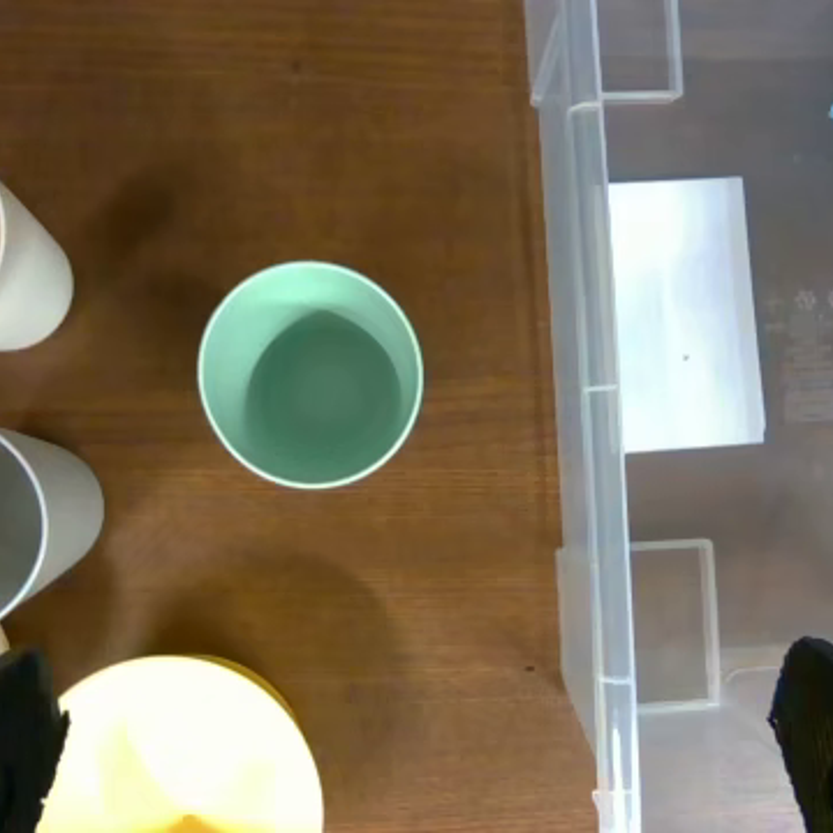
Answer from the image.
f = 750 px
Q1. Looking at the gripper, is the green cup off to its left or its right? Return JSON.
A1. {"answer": "left"}

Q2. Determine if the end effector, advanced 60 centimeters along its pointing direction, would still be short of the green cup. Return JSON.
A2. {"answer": false}

